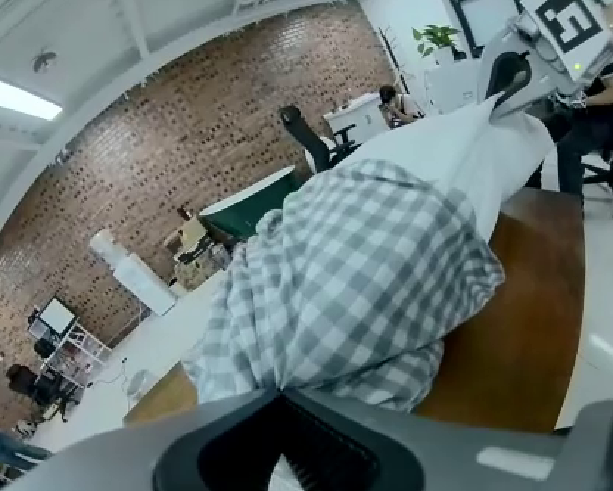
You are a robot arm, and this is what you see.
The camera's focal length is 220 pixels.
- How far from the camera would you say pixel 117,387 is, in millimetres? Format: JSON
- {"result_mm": 1634}
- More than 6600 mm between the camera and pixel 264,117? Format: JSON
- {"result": false}
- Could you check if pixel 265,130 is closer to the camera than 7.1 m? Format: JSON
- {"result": true}
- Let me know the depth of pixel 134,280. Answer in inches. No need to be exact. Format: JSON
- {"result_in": 86}
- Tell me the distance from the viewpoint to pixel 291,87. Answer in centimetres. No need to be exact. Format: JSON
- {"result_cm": 304}
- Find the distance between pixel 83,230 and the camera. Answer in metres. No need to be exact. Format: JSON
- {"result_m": 2.06}
